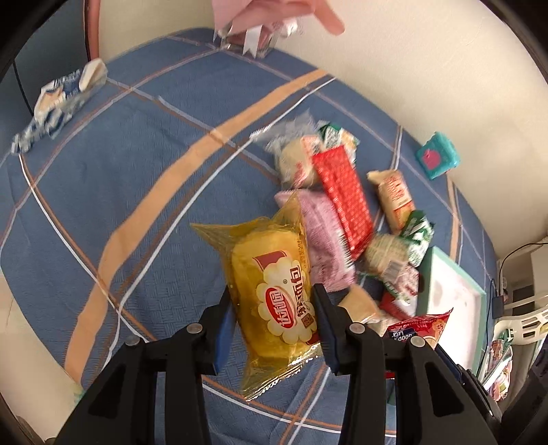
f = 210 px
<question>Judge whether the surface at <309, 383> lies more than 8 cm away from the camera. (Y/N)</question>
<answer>Y</answer>
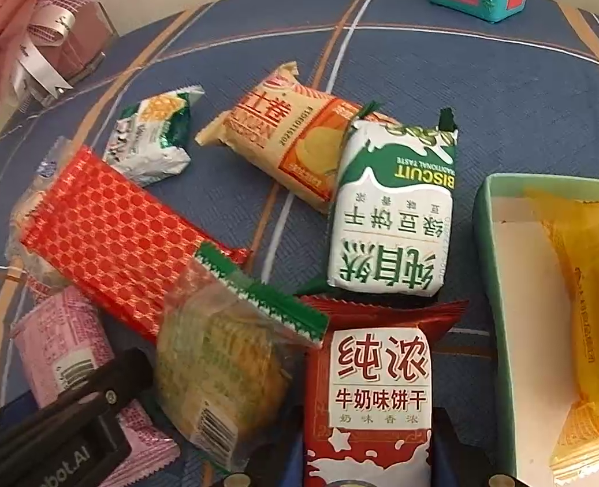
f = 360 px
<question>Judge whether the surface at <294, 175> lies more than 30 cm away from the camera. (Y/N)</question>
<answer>N</answer>
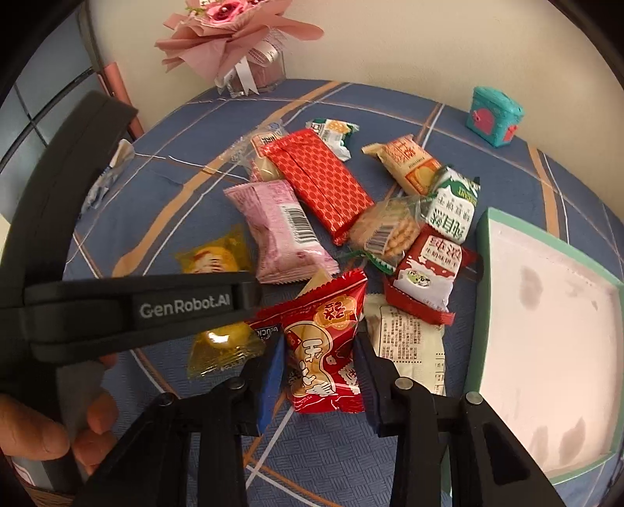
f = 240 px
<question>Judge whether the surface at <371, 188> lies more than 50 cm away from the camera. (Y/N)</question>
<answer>N</answer>
